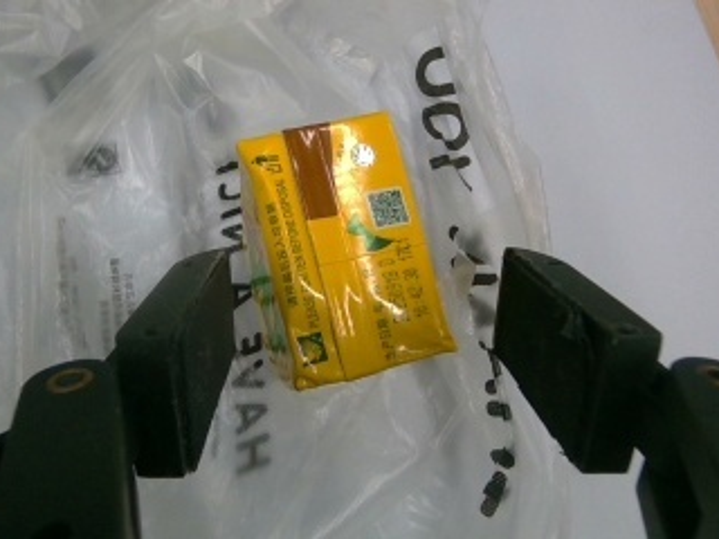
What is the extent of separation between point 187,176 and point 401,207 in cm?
13.2

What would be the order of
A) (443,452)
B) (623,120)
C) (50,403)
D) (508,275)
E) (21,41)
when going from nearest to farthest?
1. (50,403)
2. (508,275)
3. (21,41)
4. (443,452)
5. (623,120)

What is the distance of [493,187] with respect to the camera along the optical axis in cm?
21.6

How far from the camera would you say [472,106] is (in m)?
0.197

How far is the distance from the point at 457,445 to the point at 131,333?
18.0 cm

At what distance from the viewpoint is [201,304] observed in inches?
3.20

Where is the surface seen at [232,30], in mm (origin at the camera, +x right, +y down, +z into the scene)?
(-49, -92, 185)

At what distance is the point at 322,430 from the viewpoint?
0.683ft

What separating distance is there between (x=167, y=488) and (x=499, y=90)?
20.4cm

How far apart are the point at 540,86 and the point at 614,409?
0.782ft

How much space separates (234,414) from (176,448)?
137 mm

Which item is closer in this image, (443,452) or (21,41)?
(21,41)

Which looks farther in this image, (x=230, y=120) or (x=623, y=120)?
(x=623, y=120)

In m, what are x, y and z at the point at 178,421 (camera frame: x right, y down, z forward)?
(-0.027, 0.023, 0.071)

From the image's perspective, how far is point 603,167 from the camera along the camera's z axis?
27.0 cm

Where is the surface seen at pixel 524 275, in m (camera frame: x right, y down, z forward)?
(0.032, 0.001, 0.096)

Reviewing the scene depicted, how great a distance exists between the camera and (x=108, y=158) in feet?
0.685

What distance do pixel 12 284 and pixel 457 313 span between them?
0.601 feet

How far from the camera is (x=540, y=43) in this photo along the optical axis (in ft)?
0.909

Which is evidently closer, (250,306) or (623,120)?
(250,306)

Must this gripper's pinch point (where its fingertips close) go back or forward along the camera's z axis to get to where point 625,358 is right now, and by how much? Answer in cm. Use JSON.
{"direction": "back", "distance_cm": 4.0}

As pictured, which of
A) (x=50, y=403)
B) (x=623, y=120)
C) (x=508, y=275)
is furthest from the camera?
(x=623, y=120)

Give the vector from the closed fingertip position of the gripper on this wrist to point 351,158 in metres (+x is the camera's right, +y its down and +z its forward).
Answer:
(-0.006, -0.034, 0.009)

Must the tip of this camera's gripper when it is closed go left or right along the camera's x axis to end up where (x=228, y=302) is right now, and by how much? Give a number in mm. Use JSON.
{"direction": "left", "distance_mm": 31}

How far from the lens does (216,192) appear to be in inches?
8.60

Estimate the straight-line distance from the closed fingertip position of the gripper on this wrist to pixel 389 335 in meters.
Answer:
0.010

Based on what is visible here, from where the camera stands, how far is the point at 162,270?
20.6 cm
